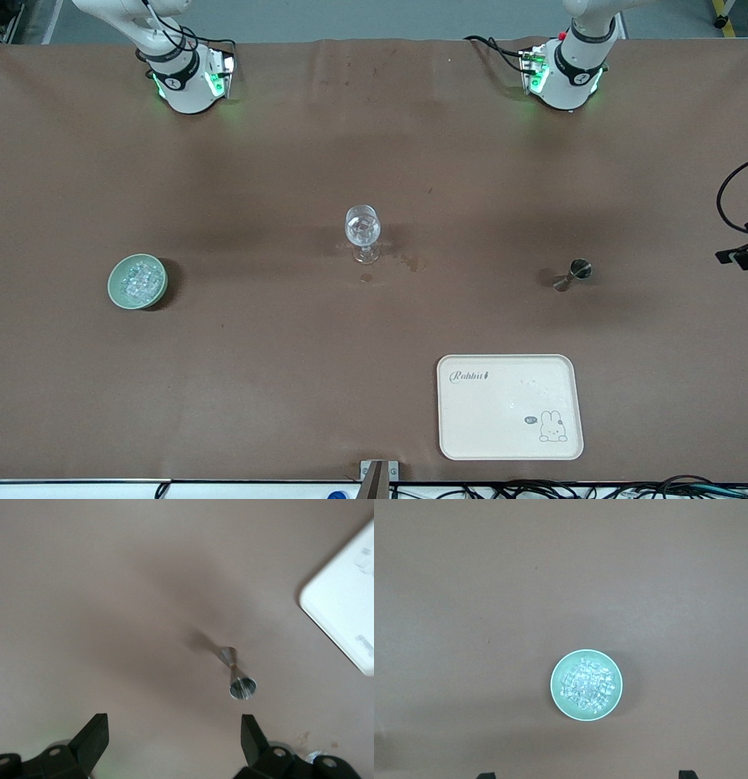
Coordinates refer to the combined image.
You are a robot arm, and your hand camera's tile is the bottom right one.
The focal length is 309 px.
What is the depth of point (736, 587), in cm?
62.3
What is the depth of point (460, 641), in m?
0.618
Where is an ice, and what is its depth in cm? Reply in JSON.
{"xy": [587, 683], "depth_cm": 60.2}
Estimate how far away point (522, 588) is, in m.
0.615
